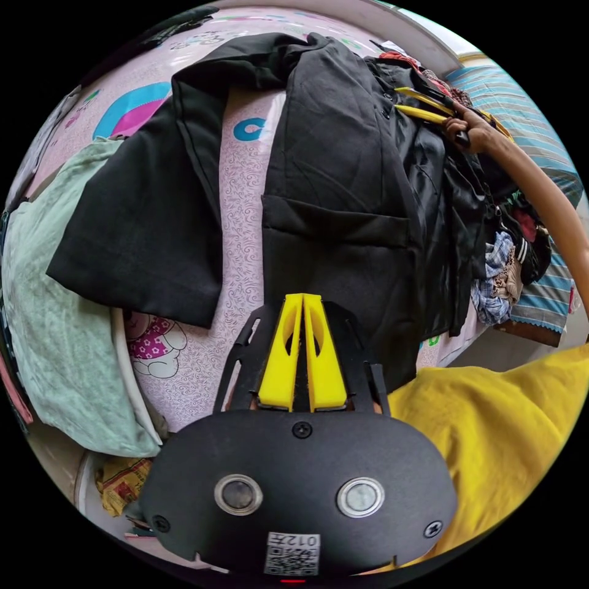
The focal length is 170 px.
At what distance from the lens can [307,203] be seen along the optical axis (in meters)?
0.165

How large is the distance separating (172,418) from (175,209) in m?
0.263

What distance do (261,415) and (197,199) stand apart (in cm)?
17.7

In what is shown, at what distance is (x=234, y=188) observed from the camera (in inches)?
5.98

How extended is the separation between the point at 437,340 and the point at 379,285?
0.273 meters

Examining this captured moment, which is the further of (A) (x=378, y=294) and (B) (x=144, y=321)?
(A) (x=378, y=294)

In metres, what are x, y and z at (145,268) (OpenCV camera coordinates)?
(-0.140, -0.029, 0.122)

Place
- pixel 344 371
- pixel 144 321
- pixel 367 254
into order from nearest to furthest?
pixel 344 371, pixel 144 321, pixel 367 254

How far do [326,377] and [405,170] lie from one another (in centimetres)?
32.3

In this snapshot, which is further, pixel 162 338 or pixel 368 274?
pixel 368 274

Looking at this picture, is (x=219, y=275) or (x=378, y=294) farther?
(x=378, y=294)

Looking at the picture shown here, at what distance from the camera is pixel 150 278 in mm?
127

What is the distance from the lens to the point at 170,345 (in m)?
0.164

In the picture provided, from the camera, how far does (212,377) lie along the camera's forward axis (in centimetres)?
18.3

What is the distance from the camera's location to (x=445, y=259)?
0.295 metres

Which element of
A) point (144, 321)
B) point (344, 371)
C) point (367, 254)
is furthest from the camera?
point (367, 254)

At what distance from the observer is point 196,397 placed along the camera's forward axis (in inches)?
7.10

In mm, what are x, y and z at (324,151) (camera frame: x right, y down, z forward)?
(34, -178, 162)

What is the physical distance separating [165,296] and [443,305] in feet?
1.612

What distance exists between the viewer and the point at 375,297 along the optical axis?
0.713ft

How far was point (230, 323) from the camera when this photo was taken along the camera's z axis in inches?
6.71

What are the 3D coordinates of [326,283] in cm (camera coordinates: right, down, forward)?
(3.4, -1.8, 19.1)

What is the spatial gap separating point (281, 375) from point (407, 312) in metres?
0.259
